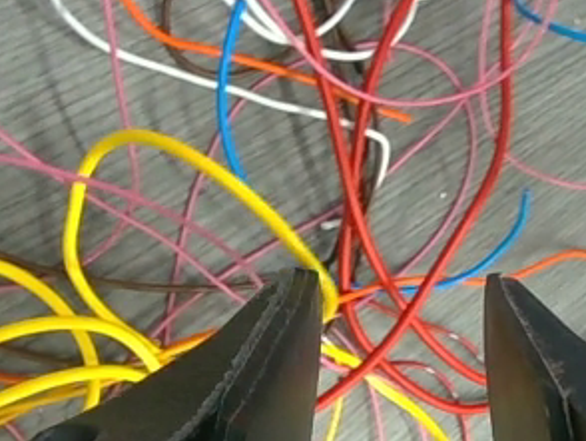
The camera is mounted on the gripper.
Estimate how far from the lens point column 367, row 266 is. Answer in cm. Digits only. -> 22.2
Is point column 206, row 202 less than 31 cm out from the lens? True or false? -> true
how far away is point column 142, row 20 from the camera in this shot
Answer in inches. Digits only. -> 6.8
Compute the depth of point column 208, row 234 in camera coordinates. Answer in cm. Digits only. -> 19.9
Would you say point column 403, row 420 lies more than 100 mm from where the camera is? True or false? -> true
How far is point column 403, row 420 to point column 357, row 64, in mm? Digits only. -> 111
